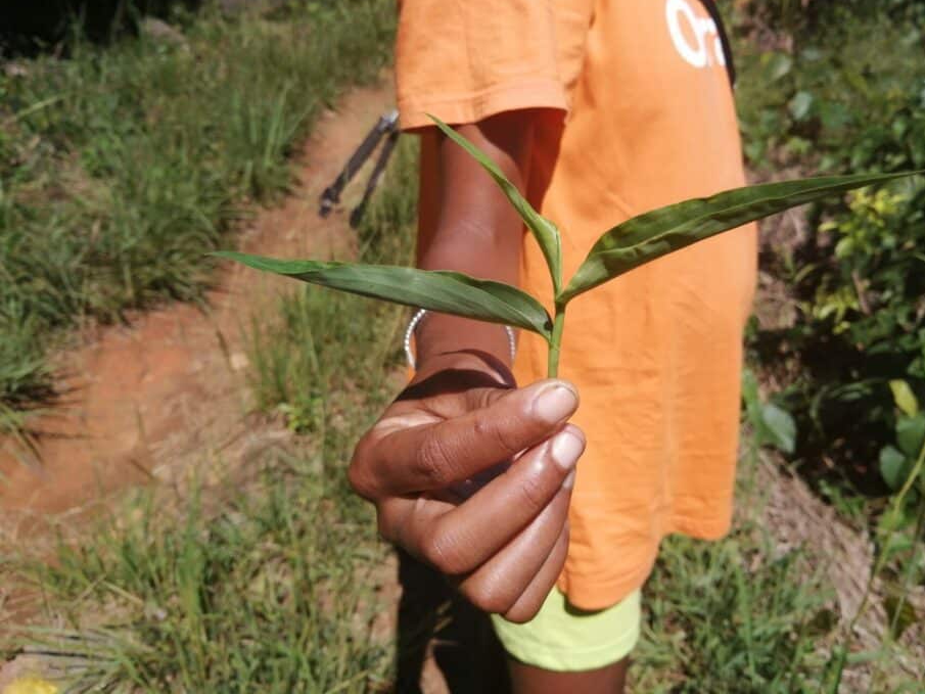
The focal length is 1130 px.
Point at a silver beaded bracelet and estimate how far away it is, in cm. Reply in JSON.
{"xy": [419, 320], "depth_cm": 53.2}
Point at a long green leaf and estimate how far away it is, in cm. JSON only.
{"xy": [700, 224], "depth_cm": 35.8}
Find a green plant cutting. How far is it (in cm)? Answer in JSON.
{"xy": [543, 230], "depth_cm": 39.7}
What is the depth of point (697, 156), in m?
0.647
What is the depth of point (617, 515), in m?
0.680
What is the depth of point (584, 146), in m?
0.618
